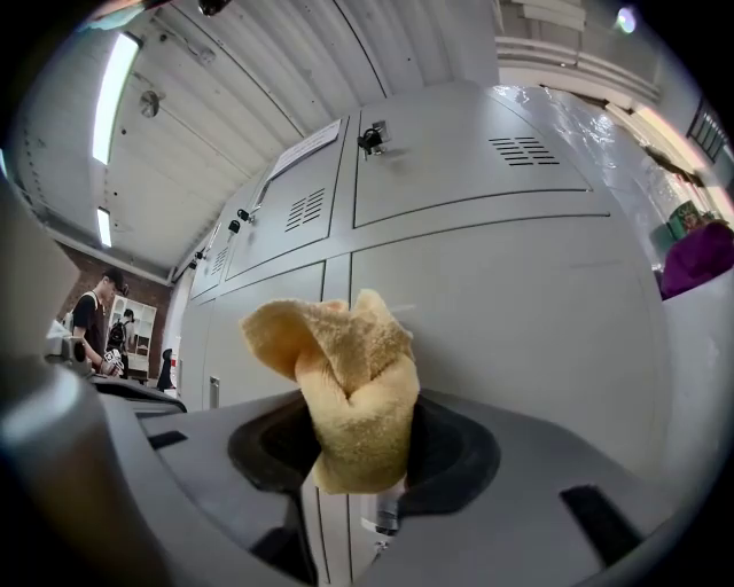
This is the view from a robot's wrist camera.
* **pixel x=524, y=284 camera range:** 4 inches
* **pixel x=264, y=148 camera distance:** 42 inches
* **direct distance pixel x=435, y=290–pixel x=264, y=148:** 72 inches
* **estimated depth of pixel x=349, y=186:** 8 inches
